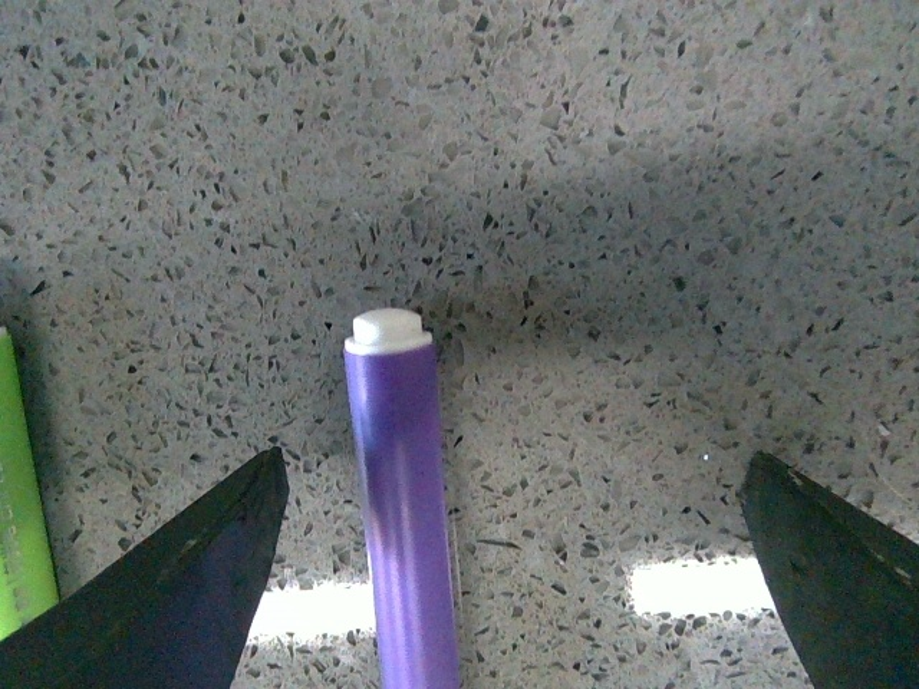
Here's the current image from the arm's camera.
Q1. Estimate the distance from the camera to the purple pen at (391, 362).
[A] 93 millimeters
[B] 199 millimeters
[C] 424 millimeters
[D] 903 millimeters
A1. [A]

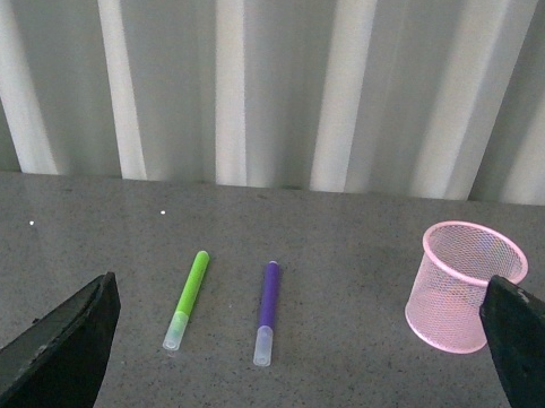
Q2. Estimate the distance from the camera to the purple pen.
[A] 426 millimeters
[B] 271 millimeters
A2. [A]

